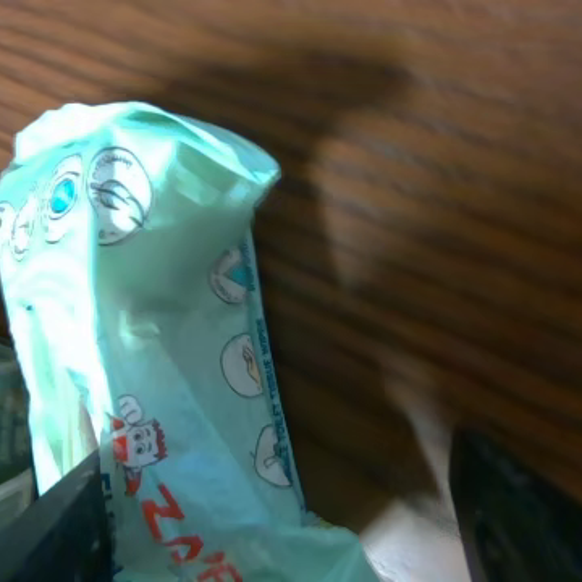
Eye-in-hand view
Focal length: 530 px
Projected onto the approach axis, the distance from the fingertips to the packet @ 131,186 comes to 1 cm.
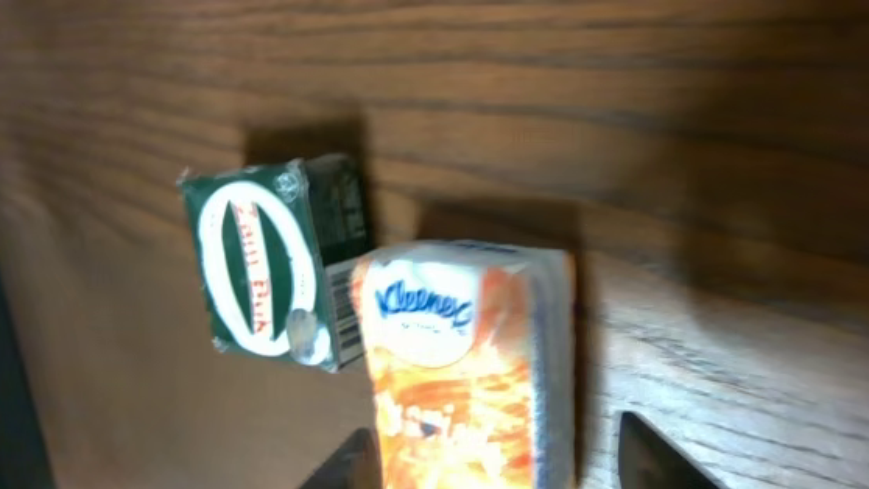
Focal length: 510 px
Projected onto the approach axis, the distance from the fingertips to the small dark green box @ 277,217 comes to 7 cm.
